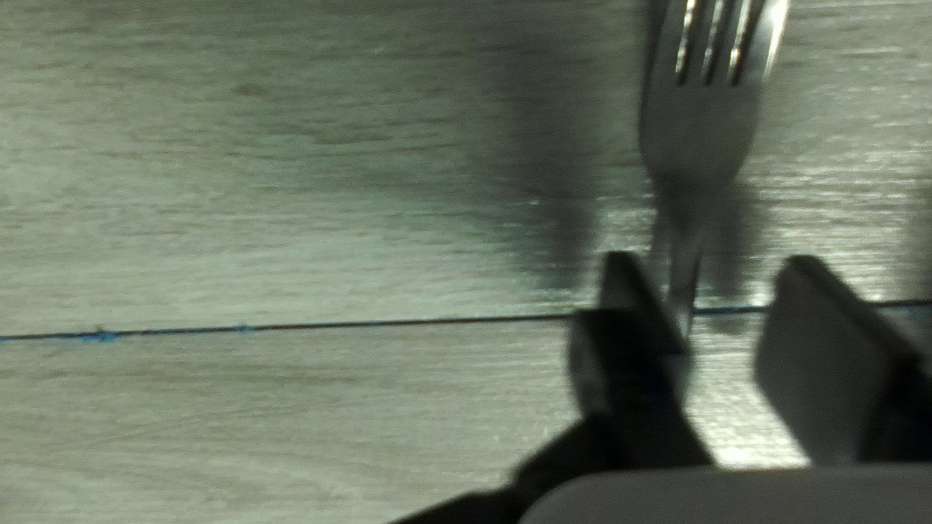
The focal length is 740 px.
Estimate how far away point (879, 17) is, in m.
0.143
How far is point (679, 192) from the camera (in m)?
0.157
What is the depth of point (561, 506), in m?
0.080
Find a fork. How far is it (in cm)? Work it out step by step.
Location: (700, 133)
Edge pixels: (641, 109), (752, 139)
Size in the image = √((752 - 641)² + (139 - 109)²) = 115 px
Physical size ≈ 2.4 cm
Depth = focal length × physical size / size in the image = 740 × 2.4 / 115 = 15.4 cm
